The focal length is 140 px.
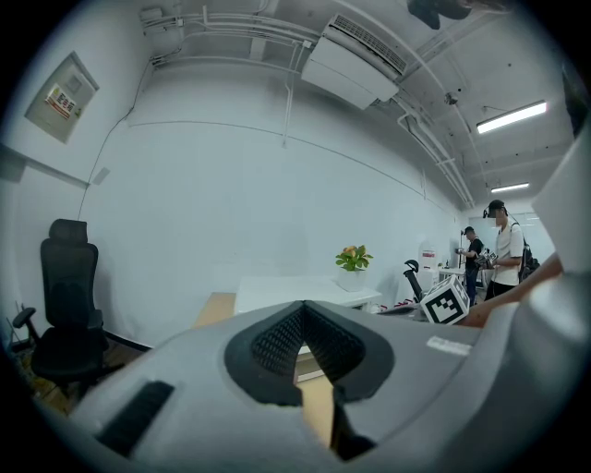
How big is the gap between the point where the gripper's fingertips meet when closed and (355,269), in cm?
35.1

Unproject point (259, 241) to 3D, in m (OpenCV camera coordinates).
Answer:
(-0.300, 0.055, 1.055)

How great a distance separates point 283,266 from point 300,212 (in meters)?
0.47

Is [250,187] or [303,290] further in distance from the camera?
[250,187]

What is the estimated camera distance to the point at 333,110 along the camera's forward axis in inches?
53.31

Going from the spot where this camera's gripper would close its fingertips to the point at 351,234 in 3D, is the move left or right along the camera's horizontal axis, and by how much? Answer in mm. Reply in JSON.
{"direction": "right", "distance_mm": 521}

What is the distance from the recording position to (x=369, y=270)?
143.6 cm

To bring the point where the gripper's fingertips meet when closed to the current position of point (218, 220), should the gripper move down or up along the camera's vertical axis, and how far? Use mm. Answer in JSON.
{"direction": "up", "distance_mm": 159}

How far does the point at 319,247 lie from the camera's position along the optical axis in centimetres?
122.8

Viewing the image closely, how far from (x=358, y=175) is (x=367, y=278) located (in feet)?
3.78

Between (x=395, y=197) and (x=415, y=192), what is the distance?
680 millimetres

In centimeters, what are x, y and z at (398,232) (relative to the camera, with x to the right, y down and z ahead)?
(134.0, -2.9, 164.6)

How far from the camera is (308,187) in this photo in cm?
120.8

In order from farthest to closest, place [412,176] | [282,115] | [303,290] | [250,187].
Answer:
[412,176] > [282,115] > [250,187] > [303,290]

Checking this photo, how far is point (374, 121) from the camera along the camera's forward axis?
5.264 feet

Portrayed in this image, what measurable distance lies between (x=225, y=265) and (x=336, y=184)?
4.025ft

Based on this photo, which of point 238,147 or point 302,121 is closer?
point 238,147

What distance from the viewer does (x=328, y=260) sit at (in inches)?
49.32

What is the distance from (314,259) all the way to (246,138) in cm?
122.1

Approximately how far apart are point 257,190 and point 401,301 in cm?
239.0

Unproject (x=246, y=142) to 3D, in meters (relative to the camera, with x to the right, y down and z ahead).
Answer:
(-0.449, -0.785, 1.025)

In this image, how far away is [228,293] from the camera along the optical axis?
93.4 cm

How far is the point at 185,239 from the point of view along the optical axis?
2.827 ft

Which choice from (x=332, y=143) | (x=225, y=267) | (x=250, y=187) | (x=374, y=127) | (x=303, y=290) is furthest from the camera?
(x=374, y=127)

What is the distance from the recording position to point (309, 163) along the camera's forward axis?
121.9 centimetres

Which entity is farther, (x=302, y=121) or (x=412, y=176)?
(x=412, y=176)

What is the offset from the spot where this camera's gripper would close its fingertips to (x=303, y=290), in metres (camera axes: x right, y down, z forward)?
(0.006, 0.113, 0.286)
